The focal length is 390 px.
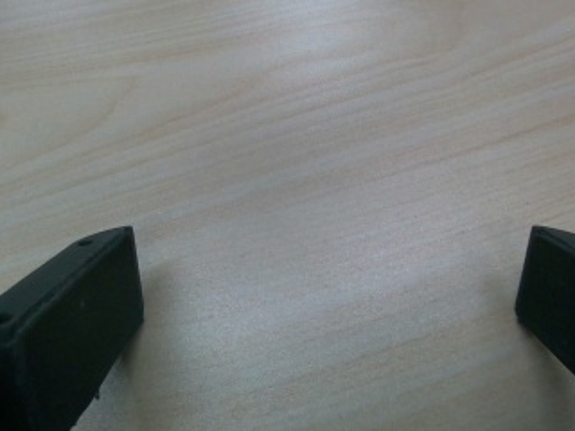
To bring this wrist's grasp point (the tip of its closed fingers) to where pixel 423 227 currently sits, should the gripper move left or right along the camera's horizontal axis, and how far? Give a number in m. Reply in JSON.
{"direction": "right", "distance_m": 0.035}

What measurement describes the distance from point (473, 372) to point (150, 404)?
94 mm

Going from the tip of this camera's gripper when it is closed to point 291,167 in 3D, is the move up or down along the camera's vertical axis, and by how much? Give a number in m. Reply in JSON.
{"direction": "up", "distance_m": 0.024}

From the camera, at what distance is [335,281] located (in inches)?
4.85

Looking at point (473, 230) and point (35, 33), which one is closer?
point (473, 230)

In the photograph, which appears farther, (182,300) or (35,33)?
(35,33)

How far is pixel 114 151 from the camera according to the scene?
13.8 centimetres

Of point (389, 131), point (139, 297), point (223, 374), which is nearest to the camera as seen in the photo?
point (139, 297)

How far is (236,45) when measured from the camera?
15.5cm

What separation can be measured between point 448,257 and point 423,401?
0.04 meters

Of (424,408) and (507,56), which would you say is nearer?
(424,408)

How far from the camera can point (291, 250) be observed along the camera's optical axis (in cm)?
12.6

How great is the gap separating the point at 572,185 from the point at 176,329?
14.2 cm

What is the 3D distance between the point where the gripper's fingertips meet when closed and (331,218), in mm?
19

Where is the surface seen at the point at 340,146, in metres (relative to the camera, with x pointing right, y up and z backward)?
(0.019, 0.025, -0.140)

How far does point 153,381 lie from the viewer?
0.11 m

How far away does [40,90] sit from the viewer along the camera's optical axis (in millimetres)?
147

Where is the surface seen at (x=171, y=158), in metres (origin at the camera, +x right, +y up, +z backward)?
(-0.041, 0.020, -0.137)

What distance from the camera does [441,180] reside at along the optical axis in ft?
0.45

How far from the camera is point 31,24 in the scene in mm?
158

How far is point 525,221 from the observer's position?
13.1cm

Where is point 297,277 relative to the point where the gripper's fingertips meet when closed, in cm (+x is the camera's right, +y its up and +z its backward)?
(-0.7, -1.2, -1.0)

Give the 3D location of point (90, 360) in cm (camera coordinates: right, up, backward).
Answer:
(-3.7, -2.7, -7.4)

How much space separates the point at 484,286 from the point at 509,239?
0.063 feet

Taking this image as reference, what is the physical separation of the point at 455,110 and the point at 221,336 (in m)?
0.12

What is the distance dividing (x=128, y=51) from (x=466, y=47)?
0.14 metres

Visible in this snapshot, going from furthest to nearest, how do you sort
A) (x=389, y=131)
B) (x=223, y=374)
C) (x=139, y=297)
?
(x=389, y=131) > (x=223, y=374) > (x=139, y=297)
